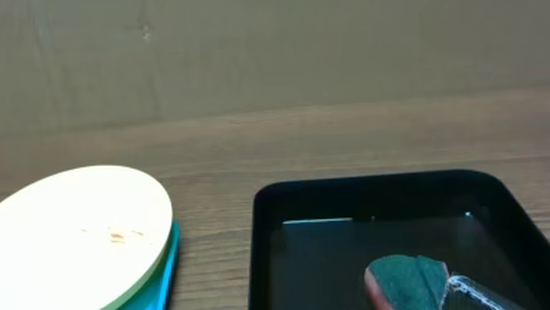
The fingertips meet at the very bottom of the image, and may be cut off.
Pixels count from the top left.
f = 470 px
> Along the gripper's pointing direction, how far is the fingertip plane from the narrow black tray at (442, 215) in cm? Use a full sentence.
The narrow black tray lies ahead of the gripper tips, along the gripper axis, by 24.3 cm.
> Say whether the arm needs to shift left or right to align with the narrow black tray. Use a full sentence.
To center on the narrow black tray, the arm must translate right.
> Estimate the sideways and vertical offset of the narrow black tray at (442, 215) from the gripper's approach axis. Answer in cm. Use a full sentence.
The in-plane displacement from the gripper axis to the narrow black tray at (442, 215) amounts to 18.4 cm right and 14.8 cm down.
